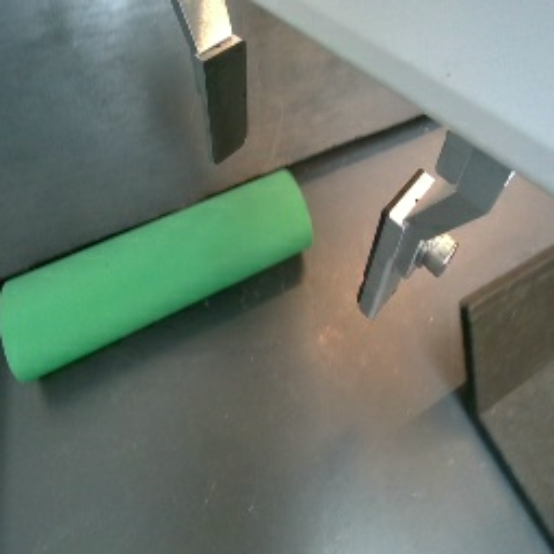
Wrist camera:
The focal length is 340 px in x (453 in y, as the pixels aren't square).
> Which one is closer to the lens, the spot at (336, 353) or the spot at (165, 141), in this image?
the spot at (336, 353)
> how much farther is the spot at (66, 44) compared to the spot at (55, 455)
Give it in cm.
4 cm
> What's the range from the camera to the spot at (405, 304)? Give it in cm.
19 cm
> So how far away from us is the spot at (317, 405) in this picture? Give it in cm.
16 cm
